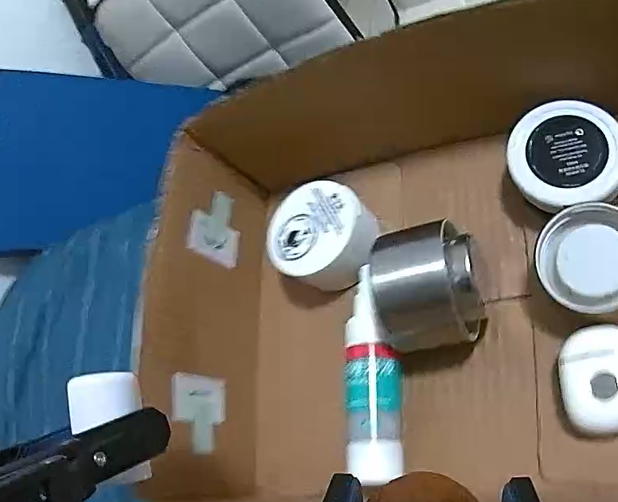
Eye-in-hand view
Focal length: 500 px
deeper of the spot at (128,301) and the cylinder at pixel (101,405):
The spot at (128,301).
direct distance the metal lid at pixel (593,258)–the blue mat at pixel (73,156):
714 millimeters.
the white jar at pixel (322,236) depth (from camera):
305 millimeters.
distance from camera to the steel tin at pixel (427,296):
234 millimeters.
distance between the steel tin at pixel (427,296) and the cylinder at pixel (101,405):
155 millimeters.
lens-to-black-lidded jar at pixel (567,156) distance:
247 millimeters.
